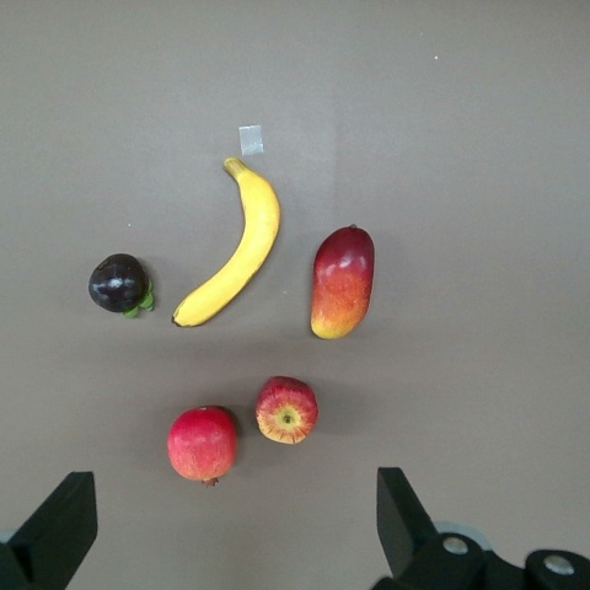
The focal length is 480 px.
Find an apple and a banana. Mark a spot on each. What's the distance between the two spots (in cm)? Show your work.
Apple: pixel (287, 409), depth ≈ 49.3 cm
Banana: pixel (243, 246), depth ≈ 50.4 cm
Offset in the image plane ≈ 17.6 cm
Depth offset = 50.4 - 49.3 = 1.1 cm
Straight-line distance = √(offset in the image plane² + depth offset²) = √(17.6² + 1.1²) = 17.6 cm
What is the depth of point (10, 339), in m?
0.548
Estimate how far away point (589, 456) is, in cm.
57.2
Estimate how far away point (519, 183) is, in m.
0.523
